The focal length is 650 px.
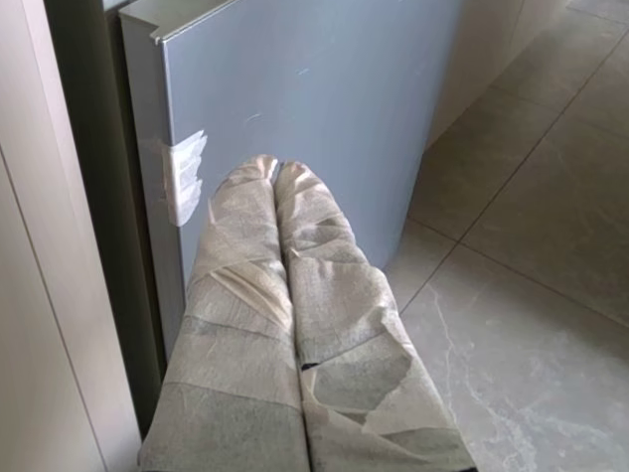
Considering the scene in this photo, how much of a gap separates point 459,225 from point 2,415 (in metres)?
1.06

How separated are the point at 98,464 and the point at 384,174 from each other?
1.925ft

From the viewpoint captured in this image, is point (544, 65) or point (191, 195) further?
point (544, 65)

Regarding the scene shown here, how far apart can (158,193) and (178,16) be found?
0.16m

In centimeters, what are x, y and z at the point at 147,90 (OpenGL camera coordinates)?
(-12.6, 10.9, -47.4)

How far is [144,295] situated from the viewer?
68.8 centimetres

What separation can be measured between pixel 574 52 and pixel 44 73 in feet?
5.93

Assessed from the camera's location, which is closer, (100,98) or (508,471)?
(100,98)

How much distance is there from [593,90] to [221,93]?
5.099ft

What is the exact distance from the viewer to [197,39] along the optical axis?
1.529ft

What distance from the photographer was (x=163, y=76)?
45.5 cm

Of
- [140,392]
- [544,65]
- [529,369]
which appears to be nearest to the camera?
[140,392]

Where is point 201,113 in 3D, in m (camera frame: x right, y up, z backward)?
(-0.093, 0.099, -0.517)

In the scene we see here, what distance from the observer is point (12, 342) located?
0.57m

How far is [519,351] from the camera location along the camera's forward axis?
4.105ft

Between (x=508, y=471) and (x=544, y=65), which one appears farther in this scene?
(x=544, y=65)

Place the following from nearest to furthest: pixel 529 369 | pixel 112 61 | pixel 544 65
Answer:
pixel 112 61 → pixel 529 369 → pixel 544 65

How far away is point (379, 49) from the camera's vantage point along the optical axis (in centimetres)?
76.0

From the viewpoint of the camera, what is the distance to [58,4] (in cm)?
45.4

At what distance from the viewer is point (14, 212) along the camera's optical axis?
49.3 centimetres

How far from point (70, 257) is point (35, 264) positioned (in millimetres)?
44

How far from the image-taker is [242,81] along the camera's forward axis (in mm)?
553

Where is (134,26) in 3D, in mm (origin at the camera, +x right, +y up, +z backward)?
(-130, 151, -451)
